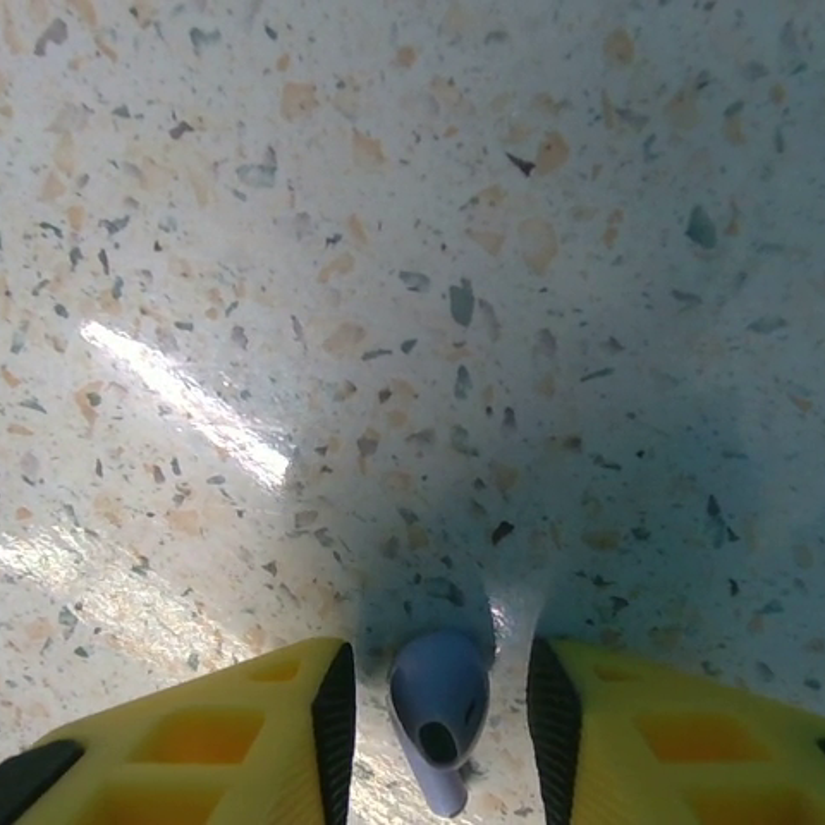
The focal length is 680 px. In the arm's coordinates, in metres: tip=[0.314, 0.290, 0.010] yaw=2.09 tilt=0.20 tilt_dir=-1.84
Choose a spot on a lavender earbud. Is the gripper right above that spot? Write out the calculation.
Lavender earbud: at (440, 693)
Where the gripper would land: (443, 669)
Error right in the image ≈ 0.001 m
Error up in the image ≈ 0.004 m
Image right, in the arm's axes = (cos(yaw), sin(yaw)) = (cos(2.09), sin(2.09)) = (-0.496, 0.868)
Image up, in the arm's axes = (-sin(yaw), cos(yaw)) = (-0.868, -0.496)
Move = error right × image right + error up × image up = 0.001 × (-0.496, 0.868) + 0.004 × (-0.868, -0.496) = (-0.004, -0.001) m
New position = tip + move = (0.314, 0.290) + (-0.004, -0.001) = (0.310, 0.289) m
Distance to move = √((-0.004)² + (-0.001)²) = 0.004 m
Lined up (within 0.02 m)? 0.004 < 0.02, so yes
